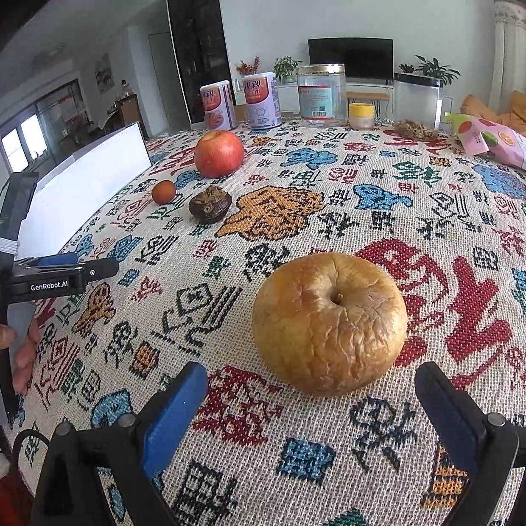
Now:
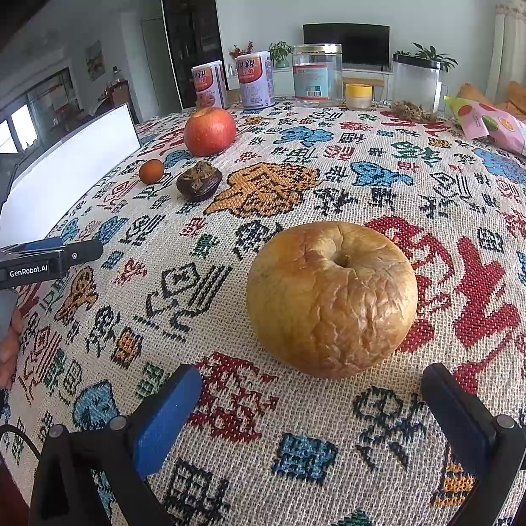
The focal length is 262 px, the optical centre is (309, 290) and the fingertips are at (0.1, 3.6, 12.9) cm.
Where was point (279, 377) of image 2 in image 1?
[284, 388]
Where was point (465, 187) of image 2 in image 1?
[463, 206]
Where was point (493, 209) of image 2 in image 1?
[489, 228]
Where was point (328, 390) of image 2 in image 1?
[328, 400]
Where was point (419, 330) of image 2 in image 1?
[413, 346]
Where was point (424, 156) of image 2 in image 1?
[424, 176]
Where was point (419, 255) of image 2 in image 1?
[415, 275]
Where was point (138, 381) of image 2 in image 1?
[156, 390]
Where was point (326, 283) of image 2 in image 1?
[319, 325]
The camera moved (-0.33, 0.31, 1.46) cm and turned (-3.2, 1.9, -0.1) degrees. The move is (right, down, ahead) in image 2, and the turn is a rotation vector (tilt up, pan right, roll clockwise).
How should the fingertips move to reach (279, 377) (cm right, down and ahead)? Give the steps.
Match in image 1: (284, 388)
Lens distortion: small
Corrected for the turn = (284, 388) rotated by (3.2, -1.9, 0.1) degrees = (276, 372)
Shift in y = 372 - 377 = -5 px, too small to triangulate
Depth: about 11.6 cm
Right of the camera: about -1.4 cm
Down from the camera: about 4.0 cm
Offset = (right, down, depth) - fingertips = (-1.4, 4.0, 11.6) - (0.1, 3.6, 12.9) = (-1.5, 0.4, -1.3) cm
Is that point where the fingertips would close? yes
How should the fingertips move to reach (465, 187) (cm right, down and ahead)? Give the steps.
Match in image 1: (463, 206)
Lens distortion: too large to triangulate
Depth: about 20.9 cm
Right of the camera: about 15.4 cm
Down from the camera: about -10.1 cm
Offset = (right, down, depth) - fingertips = (15.4, -10.1, 20.9) - (0.1, 3.6, 12.9) = (15.3, -13.7, 8.0) cm
Is that point where the fingertips would close? no
